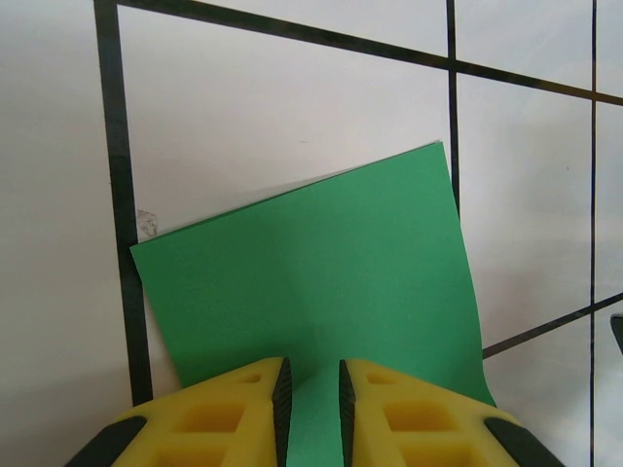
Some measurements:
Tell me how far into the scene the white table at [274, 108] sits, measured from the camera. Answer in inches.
about 3.6 in
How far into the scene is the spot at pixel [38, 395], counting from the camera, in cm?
about 6.9 cm
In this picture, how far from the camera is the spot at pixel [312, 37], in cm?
about 9.6 cm
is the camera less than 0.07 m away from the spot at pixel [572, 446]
no
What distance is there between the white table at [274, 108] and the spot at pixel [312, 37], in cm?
about 2.2 cm
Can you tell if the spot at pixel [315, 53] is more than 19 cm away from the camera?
no
